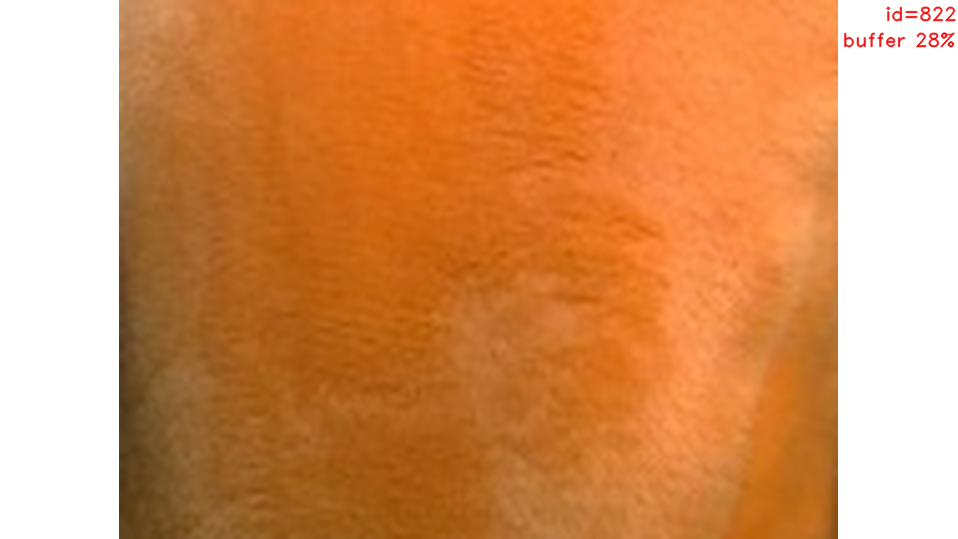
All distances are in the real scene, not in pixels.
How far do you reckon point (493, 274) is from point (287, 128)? 0.7 inches
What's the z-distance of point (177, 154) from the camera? 3.1 inches
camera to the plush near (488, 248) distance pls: 2.8 inches
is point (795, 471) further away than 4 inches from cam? no
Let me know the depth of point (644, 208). 2.9 inches
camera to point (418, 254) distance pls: 2.8 inches
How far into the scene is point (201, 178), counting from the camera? 3.0 inches
